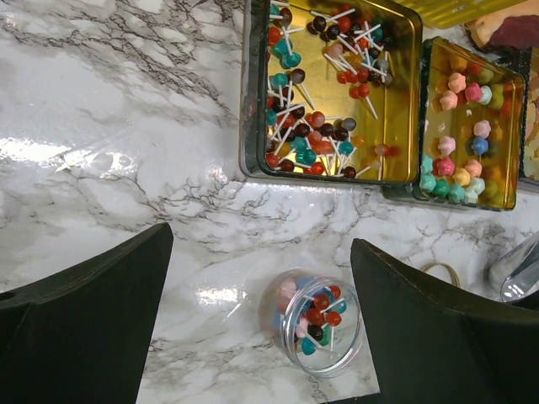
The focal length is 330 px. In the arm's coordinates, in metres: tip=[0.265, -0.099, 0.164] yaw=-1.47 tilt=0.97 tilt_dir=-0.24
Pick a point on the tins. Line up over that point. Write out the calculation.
Tins: pixel (333, 84)
Spot straight below the gripper: (187, 230)
Offset right in the image ≈ 0.146 m
Offset up in the image ≈ 0.147 m
Image right, in the arm's axes = (cos(yaw), sin(yaw)) = (cos(-1.47), sin(-1.47)) = (0.101, -0.995)
Image up, in the arm's axes = (-sin(yaw), cos(yaw)) = (0.995, 0.101)
Move = offset right × image right + offset up × image up = 0.146 × (0.101, -0.995) + 0.147 × (0.995, 0.101) = (0.161, -0.130) m
Target = tip + move = (0.265, -0.099) + (0.161, -0.130) = (0.426, -0.229) m
Length of the move = √(0.161² + (-0.130)²) = 0.207 m
Lined up before the move (within 0.02 m)? 0.207 ≥ 0.02, so no
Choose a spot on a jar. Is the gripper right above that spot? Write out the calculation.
Jar: pixel (316, 320)
Spot straight below the gripper: (187, 230)
Offset right in the image ≈ 0.105 m
Offset up in the image ≈ -0.080 m
Image right, in the arm's axes = (cos(yaw), sin(yaw)) = (cos(-1.47), sin(-1.47)) = (0.101, -0.995)
Image up, in the arm's axes = (-sin(yaw), cos(yaw)) = (0.995, 0.101)
Move = offset right × image right + offset up × image up = 0.105 × (0.101, -0.995) + (-0.080) × (0.995, 0.101) = (-0.069, -0.113) m
Target = tip + move = (0.265, -0.099) + (-0.069, -0.113) = (0.196, -0.212) m
Length of the move = √((-0.069)² + (-0.113)²) = 0.132 m
Lined up (within 0.02 m)? 0.132 ≥ 0.02, so no
